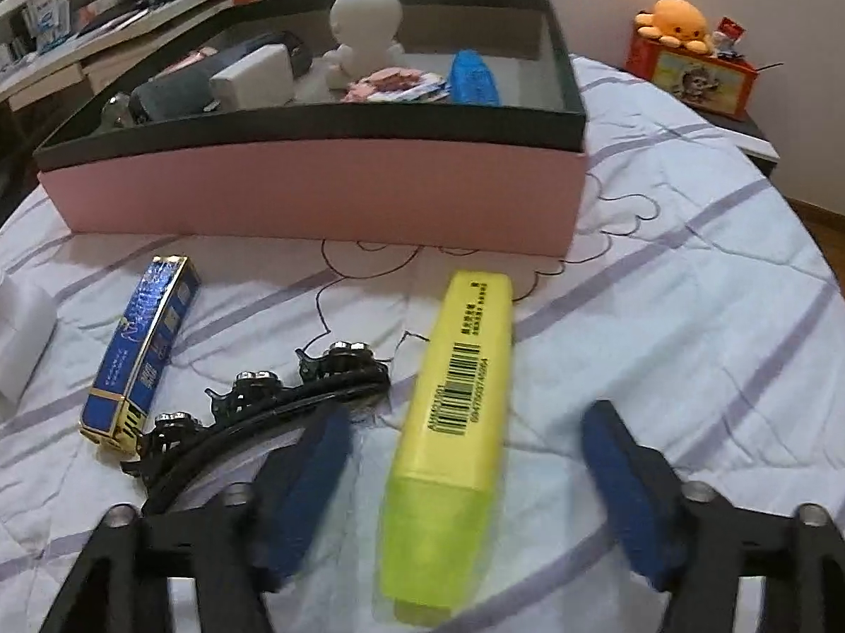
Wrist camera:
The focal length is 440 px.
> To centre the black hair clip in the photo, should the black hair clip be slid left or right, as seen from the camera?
right
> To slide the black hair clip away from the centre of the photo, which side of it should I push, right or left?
right
